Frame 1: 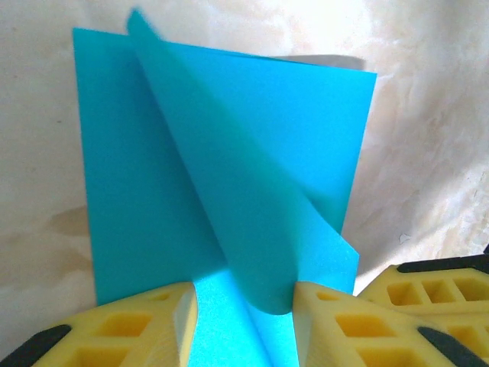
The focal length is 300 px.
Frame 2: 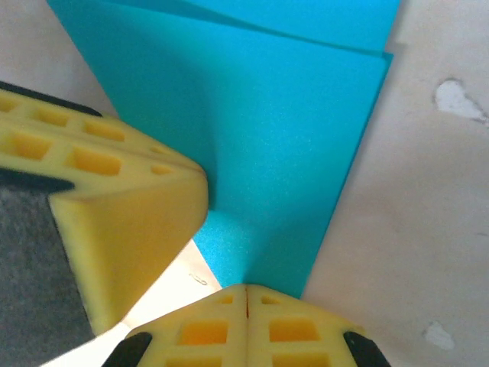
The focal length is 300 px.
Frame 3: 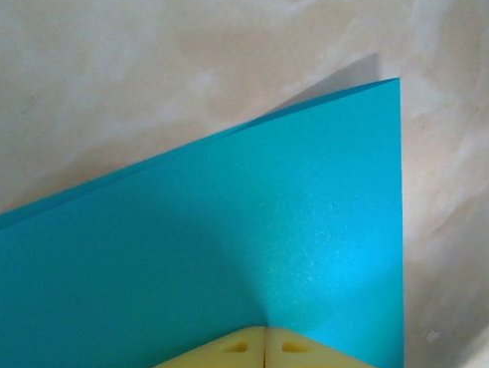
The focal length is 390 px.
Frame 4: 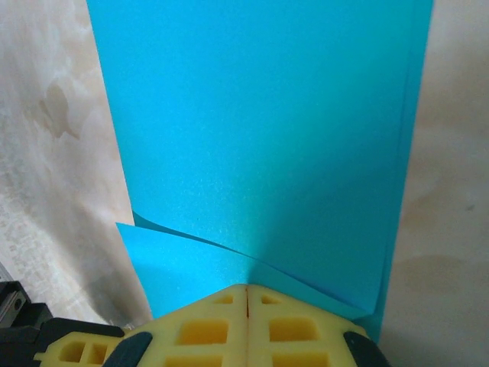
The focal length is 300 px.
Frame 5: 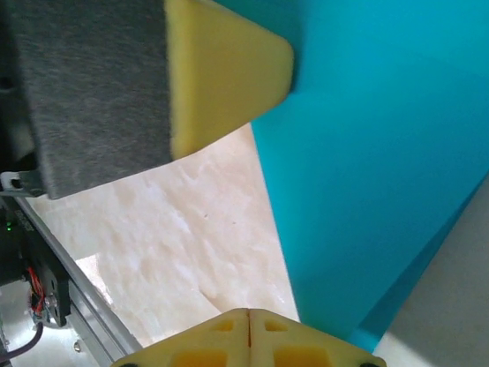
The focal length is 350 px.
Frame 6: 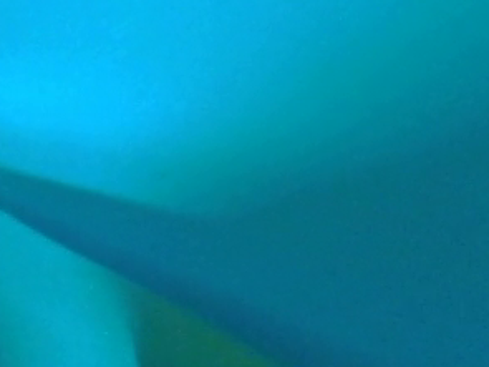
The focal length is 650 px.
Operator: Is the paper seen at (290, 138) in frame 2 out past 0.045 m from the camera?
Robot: yes
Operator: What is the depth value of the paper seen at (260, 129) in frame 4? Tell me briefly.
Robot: 0.071 m or so.
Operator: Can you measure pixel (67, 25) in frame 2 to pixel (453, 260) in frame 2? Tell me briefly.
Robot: Roughly 0.120 m.
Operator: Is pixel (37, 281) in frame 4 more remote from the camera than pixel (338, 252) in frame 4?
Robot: yes
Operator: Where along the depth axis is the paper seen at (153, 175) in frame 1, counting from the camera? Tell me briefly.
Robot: Roughly 0.074 m from the viewpoint.
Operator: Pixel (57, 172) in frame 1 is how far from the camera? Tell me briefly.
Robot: Depth: 0.062 m.
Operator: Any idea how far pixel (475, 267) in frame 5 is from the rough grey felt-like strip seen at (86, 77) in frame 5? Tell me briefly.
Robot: Straight line: 0.093 m.
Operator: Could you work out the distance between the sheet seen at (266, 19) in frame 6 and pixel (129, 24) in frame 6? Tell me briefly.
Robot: That's roughly 0.019 m.
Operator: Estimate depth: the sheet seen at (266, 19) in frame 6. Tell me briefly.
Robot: 0.069 m or so.
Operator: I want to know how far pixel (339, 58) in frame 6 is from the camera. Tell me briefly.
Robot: 0.066 m or so.
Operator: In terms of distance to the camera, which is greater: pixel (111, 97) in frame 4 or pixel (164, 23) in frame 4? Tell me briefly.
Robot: Pixel (111, 97) in frame 4, it's more distant.
